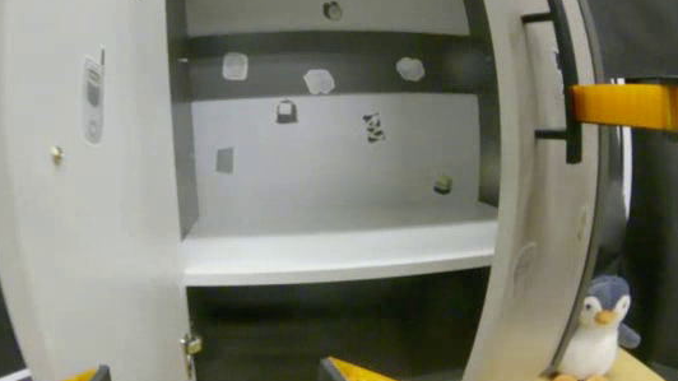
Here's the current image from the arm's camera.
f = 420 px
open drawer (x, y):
can't see any open drawer
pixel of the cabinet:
(331,110)
